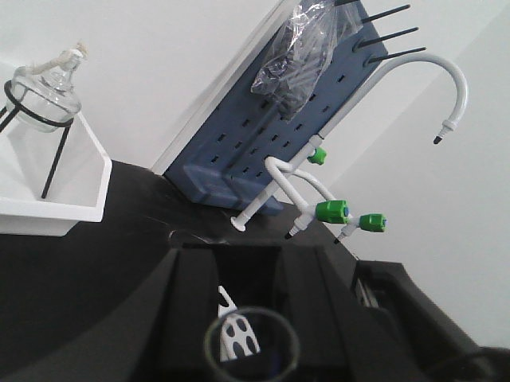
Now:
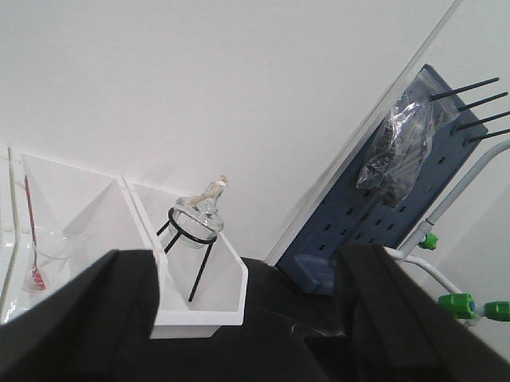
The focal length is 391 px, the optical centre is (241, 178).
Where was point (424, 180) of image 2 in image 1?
[322, 97]
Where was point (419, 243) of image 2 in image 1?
[308, 157]
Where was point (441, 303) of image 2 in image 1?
[319, 209]
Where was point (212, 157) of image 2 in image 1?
[77, 31]
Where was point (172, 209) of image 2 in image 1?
[10, 82]
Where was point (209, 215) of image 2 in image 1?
[61, 91]
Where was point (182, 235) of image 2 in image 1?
[21, 112]
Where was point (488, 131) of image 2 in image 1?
[388, 53]
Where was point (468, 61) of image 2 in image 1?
out of view
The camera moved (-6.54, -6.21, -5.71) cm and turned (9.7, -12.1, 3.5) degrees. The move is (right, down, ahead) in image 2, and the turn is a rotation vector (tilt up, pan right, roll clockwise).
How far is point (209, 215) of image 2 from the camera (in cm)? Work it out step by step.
Same point in image 1: (61, 91)
Lens distortion: small
Corrected for the turn = (61, 91) rotated by (-9.7, 12.1, -3.5) degrees = (154, 170)
Shift in x = 154 - 209 = -55 px
Pixels from centre = 154 - 241 = -87 px
Depth = (focal length * move right - pixels from centre * move ahead) / shift = (391 * (-6.54) - (-87) * (-5.71)) / (-55) = (-2557.14 - 496.77) / (-55) = -3053.91 / (-55) = 55.5 cm
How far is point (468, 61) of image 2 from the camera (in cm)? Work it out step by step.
Same point in image 1: out of view, so can't triangulate
Depth ≈ 86.5 cm
